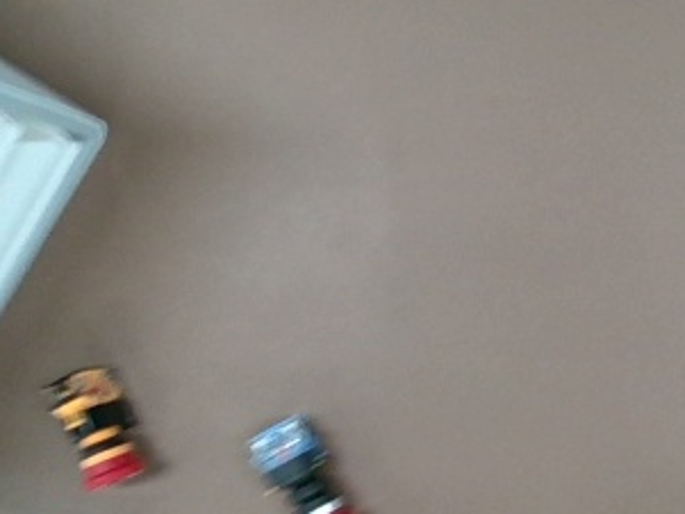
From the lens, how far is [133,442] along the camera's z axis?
609mm

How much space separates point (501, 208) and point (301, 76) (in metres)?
0.157

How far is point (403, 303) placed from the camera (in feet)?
1.868

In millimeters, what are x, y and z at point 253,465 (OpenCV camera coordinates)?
(-58, 138, 589)

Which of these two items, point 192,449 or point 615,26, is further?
point 192,449

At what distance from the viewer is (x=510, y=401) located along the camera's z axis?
0.551m

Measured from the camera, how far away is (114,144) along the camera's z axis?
2.028ft

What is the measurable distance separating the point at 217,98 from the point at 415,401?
0.238 m

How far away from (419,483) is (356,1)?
1.033 ft

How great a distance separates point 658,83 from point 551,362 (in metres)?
0.188

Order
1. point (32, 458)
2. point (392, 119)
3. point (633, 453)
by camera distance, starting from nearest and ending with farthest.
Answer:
point (633, 453) → point (392, 119) → point (32, 458)

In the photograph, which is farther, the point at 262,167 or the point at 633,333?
the point at 262,167

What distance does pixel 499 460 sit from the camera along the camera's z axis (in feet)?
1.810

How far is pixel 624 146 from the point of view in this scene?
21.26 inches

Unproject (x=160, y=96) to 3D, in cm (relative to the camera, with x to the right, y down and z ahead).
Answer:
(-11.9, -10.6, 61.2)

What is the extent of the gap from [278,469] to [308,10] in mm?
296

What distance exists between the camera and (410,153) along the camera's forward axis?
572 millimetres

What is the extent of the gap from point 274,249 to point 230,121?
0.291 ft

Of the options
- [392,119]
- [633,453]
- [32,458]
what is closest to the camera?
[633,453]

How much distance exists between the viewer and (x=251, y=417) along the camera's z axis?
59.0 cm

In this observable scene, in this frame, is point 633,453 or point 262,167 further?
point 262,167

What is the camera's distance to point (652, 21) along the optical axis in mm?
539

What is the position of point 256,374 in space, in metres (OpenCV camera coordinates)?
(-0.056, 0.078, 0.591)
